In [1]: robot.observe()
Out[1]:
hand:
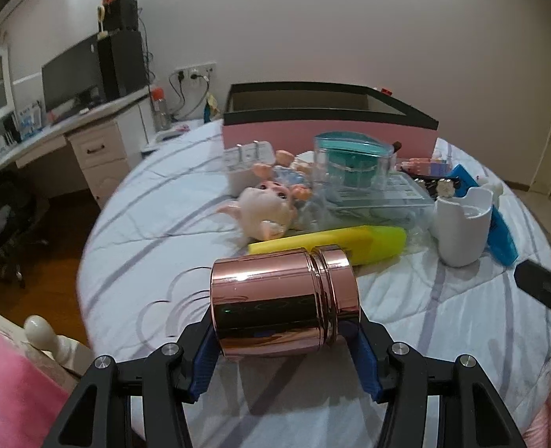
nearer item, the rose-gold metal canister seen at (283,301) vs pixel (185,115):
the rose-gold metal canister seen at (283,301)
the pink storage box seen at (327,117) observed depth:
24.1 cm
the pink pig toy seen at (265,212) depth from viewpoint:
15.2 cm
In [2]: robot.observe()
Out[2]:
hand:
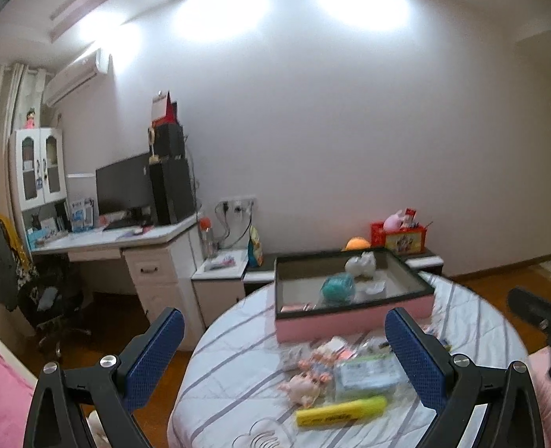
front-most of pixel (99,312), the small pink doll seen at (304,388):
the small pink doll seen at (304,388)
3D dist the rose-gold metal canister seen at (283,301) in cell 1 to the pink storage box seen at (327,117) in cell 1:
22.0 cm
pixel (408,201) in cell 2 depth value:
146.5 cm
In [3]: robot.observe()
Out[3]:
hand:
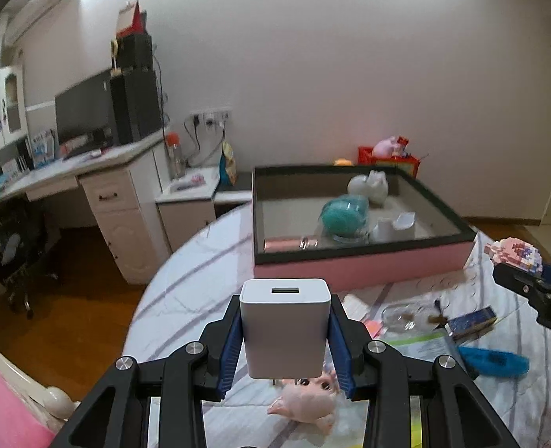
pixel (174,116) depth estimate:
122.3 cm
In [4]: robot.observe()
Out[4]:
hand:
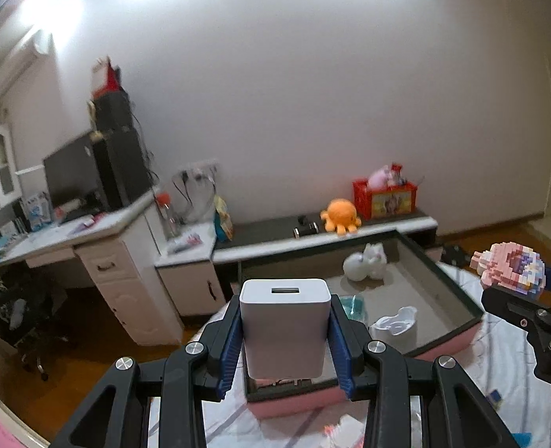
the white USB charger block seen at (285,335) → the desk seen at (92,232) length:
104.3 cm
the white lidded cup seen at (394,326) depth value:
22.1 cm
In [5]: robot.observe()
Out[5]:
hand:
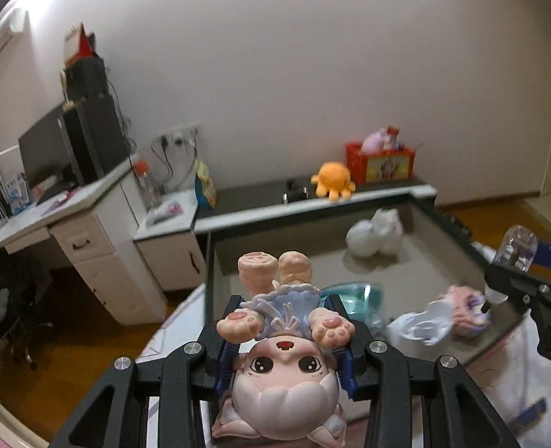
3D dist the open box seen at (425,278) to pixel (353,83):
116.0 cm
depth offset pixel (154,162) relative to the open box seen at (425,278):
91.0 cm
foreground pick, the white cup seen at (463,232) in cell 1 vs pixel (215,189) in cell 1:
the white cup seen at (463,232) in cell 1
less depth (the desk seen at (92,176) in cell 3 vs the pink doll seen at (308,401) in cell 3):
the pink doll
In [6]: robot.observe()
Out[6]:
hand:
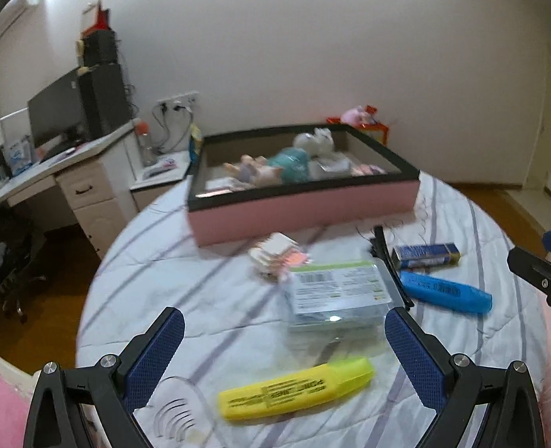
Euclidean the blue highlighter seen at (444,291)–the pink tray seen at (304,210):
16.4 cm
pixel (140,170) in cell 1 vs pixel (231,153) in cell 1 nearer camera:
pixel (231,153) in cell 1
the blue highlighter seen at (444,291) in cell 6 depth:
16.9 cm
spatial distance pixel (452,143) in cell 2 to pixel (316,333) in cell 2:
174.6 cm
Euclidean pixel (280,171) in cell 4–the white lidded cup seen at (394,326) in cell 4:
116.4 cm
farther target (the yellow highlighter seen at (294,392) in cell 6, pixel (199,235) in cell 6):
pixel (199,235) in cell 6
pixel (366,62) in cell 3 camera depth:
107.4 cm
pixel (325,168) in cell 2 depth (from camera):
146.1 cm
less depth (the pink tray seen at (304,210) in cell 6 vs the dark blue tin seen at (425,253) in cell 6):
the dark blue tin
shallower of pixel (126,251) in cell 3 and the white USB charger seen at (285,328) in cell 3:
the white USB charger seen at (285,328) in cell 3
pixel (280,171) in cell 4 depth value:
131.1 cm
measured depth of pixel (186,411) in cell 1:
8.0 cm
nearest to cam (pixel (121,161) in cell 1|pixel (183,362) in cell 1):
pixel (183,362) in cell 1
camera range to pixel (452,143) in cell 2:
133.9 cm
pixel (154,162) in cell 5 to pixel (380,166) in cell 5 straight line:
115.2 cm
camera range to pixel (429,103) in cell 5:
111.8 cm
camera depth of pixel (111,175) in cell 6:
88.6 cm
